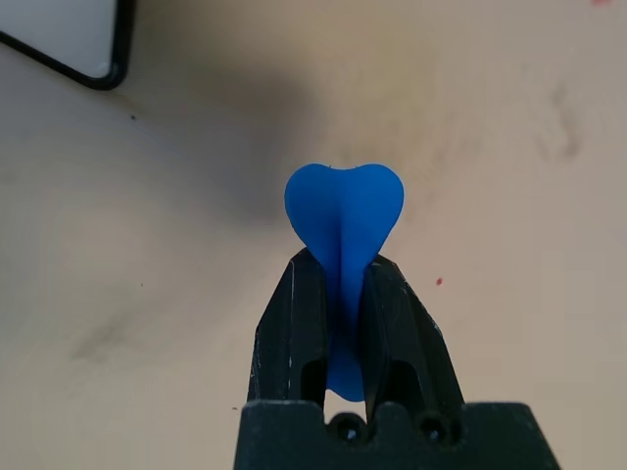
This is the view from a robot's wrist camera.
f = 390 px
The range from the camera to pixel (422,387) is 73 millimetres.
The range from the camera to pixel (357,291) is 106 millimetres.
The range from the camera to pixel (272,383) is 74 millimetres.
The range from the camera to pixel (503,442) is 59 millimetres.
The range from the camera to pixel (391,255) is 185 millimetres.
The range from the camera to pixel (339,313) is 107 millimetres.
